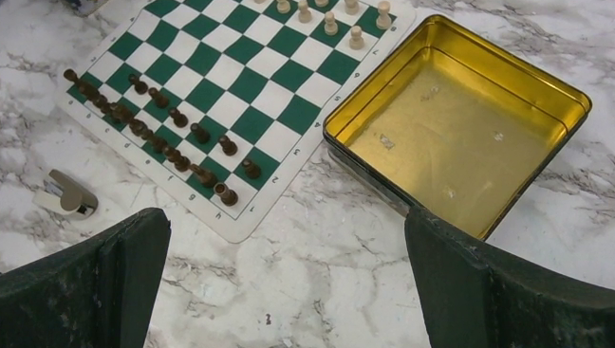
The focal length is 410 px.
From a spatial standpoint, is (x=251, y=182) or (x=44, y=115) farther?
(x=44, y=115)

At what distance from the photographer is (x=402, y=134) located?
416 millimetres

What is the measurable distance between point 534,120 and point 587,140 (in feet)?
0.16

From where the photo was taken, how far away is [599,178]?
1.232ft

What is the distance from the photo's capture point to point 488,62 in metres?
0.40

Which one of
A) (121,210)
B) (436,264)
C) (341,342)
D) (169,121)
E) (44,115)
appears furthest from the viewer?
(44,115)

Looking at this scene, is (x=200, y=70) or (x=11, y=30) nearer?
(x=200, y=70)

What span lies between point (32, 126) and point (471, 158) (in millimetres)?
512

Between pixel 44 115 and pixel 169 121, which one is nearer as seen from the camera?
pixel 169 121

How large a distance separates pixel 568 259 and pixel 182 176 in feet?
1.22

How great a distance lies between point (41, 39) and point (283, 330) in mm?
515

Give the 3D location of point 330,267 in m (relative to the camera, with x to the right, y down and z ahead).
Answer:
(0.021, 0.086, 0.382)

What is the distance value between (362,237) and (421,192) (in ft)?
0.23

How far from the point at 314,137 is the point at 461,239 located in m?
0.33

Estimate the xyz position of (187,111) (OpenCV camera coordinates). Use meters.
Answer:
(-0.139, -0.072, 0.471)

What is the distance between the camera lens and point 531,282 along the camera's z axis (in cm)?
7.9

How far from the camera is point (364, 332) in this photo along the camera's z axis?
35.8cm

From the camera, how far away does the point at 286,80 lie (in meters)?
0.47

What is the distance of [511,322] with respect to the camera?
77 millimetres

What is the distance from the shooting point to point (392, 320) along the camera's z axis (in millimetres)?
358

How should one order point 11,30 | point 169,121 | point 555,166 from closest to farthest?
point 555,166 → point 169,121 → point 11,30

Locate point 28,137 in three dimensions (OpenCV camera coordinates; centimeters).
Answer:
(-34.3, -4.4, 49.5)

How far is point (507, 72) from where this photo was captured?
0.40 metres
